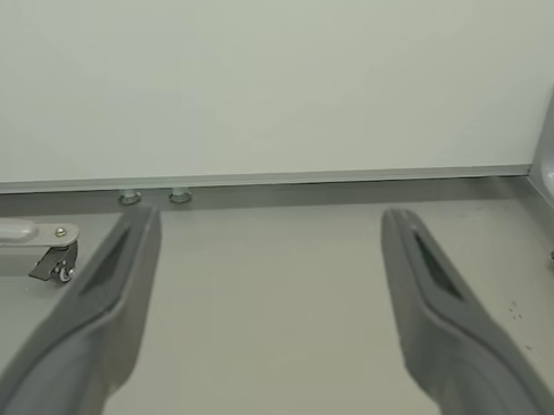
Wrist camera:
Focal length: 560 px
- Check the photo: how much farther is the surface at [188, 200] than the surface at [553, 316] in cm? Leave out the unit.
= 20.1
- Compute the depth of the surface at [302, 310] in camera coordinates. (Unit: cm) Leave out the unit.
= 76.1
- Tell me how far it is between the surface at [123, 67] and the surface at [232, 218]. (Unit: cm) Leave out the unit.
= 30.1
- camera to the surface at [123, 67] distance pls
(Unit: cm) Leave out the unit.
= 76.4
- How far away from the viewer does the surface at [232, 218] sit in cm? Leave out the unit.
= 92.3
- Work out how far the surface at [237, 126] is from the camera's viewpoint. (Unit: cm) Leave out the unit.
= 83.3
